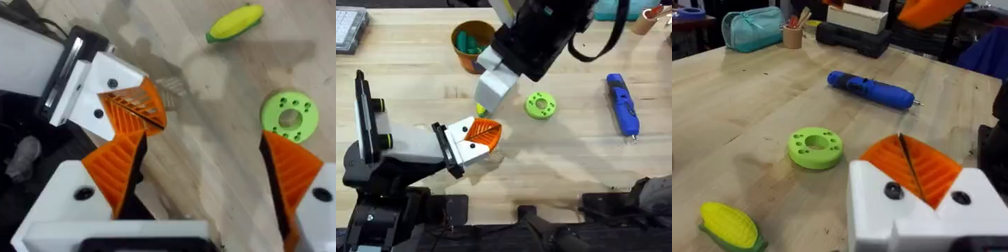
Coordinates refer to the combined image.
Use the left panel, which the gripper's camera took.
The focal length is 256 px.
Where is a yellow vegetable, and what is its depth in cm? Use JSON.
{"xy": [235, 22], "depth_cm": 36.8}
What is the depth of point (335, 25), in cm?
38.1
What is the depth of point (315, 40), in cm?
39.0
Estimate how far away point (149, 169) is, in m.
0.49
